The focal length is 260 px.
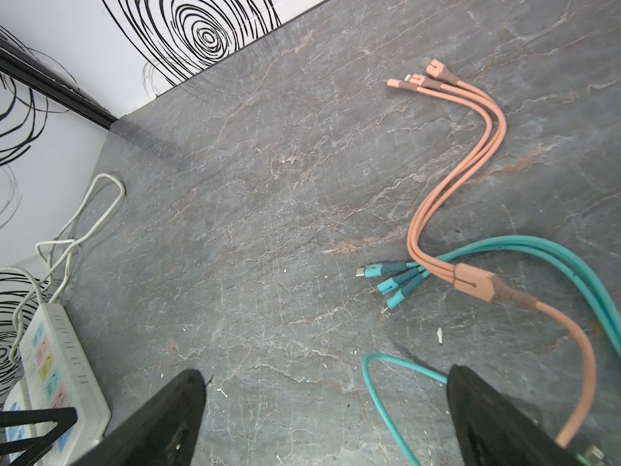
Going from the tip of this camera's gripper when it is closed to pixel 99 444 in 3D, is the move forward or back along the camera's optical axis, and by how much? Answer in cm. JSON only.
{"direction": "back", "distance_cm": 3.0}

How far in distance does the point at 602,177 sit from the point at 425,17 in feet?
0.688

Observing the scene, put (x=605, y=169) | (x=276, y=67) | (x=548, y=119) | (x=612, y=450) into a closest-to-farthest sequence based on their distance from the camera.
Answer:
1. (x=612, y=450)
2. (x=605, y=169)
3. (x=548, y=119)
4. (x=276, y=67)

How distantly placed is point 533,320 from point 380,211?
0.122 m

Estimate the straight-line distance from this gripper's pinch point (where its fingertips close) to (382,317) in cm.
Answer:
11.2

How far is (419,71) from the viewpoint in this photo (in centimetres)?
23.9

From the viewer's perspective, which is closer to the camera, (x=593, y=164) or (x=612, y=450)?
(x=612, y=450)

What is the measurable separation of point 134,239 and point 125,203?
10.3 centimetres

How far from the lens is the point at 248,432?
0.227 m

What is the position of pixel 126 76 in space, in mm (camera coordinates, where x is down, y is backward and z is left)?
(-333, -612, 414)

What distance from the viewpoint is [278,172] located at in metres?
0.303

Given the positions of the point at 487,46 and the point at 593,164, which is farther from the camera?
the point at 487,46

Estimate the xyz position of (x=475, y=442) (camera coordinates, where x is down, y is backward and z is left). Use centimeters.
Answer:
(6.0, -7.7, -5.1)

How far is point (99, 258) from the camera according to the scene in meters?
0.493

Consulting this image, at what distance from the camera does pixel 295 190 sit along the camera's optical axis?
28.0cm

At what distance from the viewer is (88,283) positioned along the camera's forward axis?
485 mm

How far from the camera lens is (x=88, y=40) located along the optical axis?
0.548 m

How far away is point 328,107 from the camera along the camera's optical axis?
0.290 meters

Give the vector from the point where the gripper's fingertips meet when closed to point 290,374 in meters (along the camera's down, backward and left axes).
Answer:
(0.061, -0.127, 0.021)

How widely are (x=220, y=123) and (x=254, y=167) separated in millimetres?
128

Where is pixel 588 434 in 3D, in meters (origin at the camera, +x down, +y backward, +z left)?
(0.094, -0.123, -0.140)

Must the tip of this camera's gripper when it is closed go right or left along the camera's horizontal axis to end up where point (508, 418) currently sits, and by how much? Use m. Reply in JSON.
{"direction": "right", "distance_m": 0.047}

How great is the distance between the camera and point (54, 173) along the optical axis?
657 millimetres

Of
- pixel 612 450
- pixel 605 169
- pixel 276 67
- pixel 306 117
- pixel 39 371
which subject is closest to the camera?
pixel 612 450

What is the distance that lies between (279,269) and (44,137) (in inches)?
29.41

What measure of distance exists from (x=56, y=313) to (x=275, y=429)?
0.502 m

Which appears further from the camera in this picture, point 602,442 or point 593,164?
point 593,164
